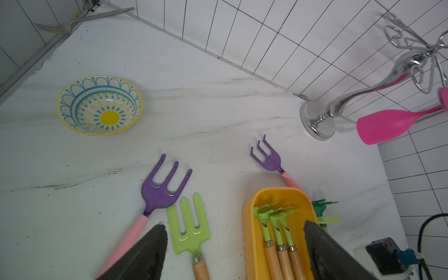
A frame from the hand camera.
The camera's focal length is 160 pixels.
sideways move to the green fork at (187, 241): 8.0 centimetres left
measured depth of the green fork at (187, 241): 30.0 centimetres
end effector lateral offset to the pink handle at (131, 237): 17.0 centimetres left
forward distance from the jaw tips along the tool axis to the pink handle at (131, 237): 10.8 centimetres
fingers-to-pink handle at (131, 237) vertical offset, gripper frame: 17.5 centimetres down
